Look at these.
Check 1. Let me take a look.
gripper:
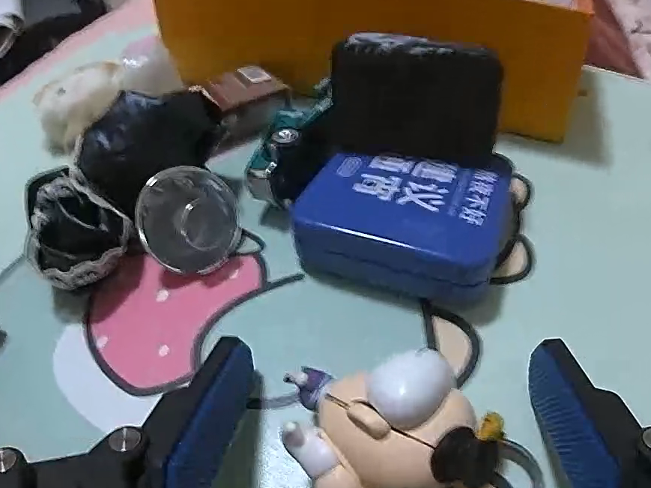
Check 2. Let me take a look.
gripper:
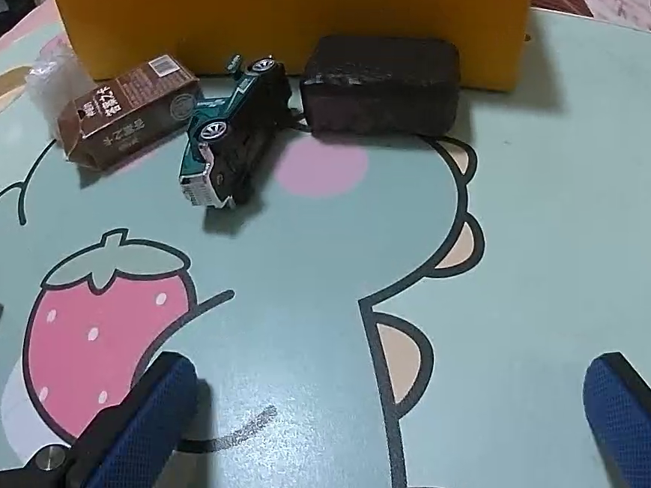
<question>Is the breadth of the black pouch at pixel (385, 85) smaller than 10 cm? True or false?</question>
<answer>True.</answer>
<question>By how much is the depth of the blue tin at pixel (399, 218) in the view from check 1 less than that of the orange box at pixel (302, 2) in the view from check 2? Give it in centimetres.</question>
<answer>3.4</answer>
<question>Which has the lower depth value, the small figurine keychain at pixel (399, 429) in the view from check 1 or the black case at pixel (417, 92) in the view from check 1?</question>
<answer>small figurine keychain</answer>
